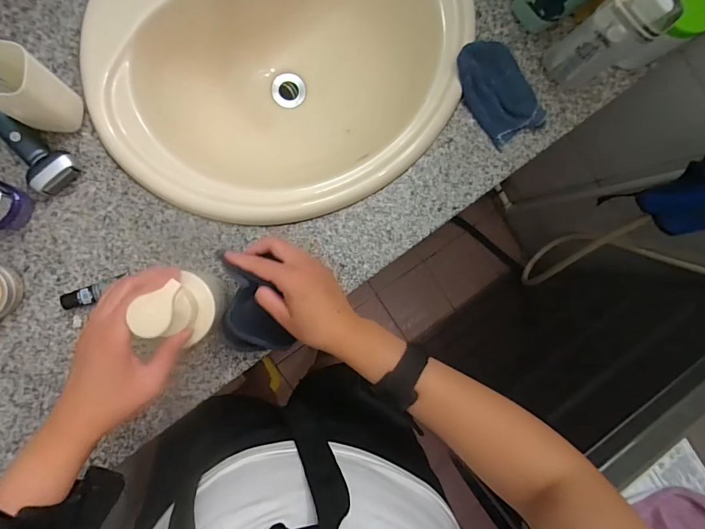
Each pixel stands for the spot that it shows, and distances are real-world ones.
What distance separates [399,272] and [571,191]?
1.792ft

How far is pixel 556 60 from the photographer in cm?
56.4

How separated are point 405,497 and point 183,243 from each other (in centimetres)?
38.4

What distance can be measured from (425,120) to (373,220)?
6.11 inches

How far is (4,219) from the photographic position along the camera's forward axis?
0.435 meters

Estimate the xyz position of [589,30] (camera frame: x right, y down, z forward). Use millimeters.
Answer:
(286, -284, 493)

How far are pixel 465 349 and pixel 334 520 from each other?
34.46 inches

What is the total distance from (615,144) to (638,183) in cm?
11.5

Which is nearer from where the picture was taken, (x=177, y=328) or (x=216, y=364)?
(x=177, y=328)

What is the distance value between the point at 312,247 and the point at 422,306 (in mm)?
893

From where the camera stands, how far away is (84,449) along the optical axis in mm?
311

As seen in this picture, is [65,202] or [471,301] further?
[471,301]

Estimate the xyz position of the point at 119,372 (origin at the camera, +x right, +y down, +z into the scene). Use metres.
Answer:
(-0.189, 0.087, 0.318)

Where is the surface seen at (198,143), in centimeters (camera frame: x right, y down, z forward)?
(-21.2, -16.8, 53.8)

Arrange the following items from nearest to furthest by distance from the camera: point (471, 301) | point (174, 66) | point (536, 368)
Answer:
point (174, 66), point (536, 368), point (471, 301)

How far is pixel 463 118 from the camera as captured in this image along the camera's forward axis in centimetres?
56.7

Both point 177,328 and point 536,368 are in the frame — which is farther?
point 536,368

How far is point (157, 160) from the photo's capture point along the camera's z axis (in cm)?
50.1

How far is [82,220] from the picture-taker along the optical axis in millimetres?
486

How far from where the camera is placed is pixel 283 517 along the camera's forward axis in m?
0.322

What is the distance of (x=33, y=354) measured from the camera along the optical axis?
18.73 inches

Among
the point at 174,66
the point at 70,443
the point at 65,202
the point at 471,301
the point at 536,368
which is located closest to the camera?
the point at 70,443

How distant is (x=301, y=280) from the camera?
397 mm
